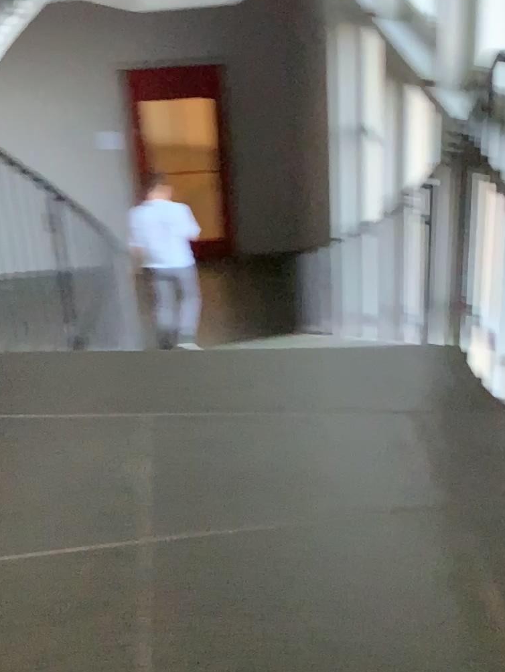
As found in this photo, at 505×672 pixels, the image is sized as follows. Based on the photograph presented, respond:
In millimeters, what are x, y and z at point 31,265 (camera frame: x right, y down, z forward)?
(-769, -248, 3797)

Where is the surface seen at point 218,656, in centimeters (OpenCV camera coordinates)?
(-7, 63, 210)

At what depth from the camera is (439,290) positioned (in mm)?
4686

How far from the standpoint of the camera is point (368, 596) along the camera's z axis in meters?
2.23

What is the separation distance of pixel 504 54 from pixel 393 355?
194cm

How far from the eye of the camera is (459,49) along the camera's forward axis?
492 cm

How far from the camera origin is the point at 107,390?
9.91 feet

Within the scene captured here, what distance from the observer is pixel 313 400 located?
2923mm

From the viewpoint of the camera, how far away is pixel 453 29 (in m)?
4.97

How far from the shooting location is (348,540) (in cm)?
239

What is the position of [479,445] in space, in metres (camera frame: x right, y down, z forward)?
(0.58, 0.28, 2.70)

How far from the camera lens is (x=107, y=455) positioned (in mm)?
2755

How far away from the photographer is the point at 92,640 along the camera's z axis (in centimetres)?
216
